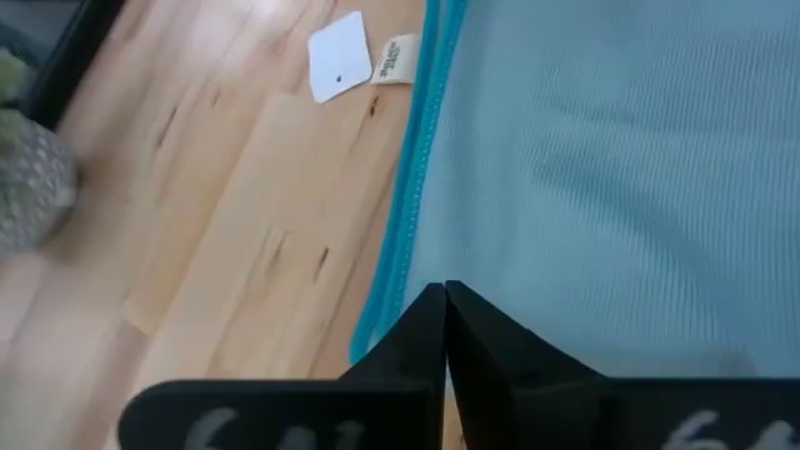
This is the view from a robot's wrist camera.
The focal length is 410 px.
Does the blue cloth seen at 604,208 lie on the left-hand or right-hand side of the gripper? right
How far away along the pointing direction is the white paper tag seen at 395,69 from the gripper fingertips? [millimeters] 110 mm
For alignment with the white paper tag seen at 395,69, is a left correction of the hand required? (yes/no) yes
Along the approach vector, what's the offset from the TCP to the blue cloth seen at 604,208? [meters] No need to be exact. 0.03 m
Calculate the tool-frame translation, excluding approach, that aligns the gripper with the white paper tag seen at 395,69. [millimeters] left: 14 mm; up: 61 mm
